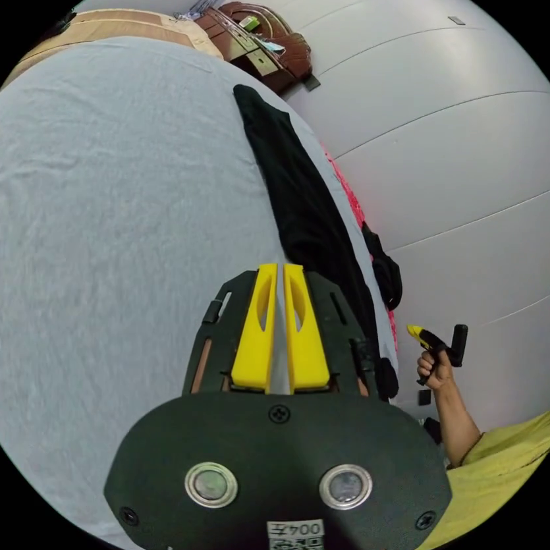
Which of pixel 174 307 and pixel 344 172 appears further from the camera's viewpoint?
pixel 344 172

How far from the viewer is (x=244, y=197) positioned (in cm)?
23.6

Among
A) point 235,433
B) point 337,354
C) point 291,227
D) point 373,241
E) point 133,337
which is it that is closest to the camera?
point 235,433

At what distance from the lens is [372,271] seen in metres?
0.710

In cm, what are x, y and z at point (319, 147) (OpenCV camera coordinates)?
(18.8, -55.1, 66.8)

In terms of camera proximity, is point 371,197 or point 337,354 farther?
point 371,197

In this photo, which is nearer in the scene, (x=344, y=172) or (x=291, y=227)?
(x=291, y=227)

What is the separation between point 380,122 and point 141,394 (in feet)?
4.569

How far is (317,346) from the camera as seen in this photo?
0.238 ft

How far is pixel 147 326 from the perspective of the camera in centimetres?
11.7

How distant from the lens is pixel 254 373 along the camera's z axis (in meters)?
0.064

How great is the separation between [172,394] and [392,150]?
129.4 centimetres

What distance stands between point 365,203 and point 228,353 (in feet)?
3.827

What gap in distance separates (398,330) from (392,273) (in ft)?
1.858

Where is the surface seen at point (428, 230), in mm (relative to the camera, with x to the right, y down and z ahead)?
(867, -245, 803)

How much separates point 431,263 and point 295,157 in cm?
101.6

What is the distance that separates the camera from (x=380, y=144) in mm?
809

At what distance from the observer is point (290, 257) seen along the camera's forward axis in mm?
268

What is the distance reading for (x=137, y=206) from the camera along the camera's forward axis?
130 mm

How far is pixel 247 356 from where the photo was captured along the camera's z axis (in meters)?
0.070

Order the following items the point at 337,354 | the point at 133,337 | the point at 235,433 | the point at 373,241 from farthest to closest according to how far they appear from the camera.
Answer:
the point at 373,241, the point at 133,337, the point at 337,354, the point at 235,433

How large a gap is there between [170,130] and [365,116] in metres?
1.219

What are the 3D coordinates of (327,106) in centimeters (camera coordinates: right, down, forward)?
(34.6, -113.2, 89.1)
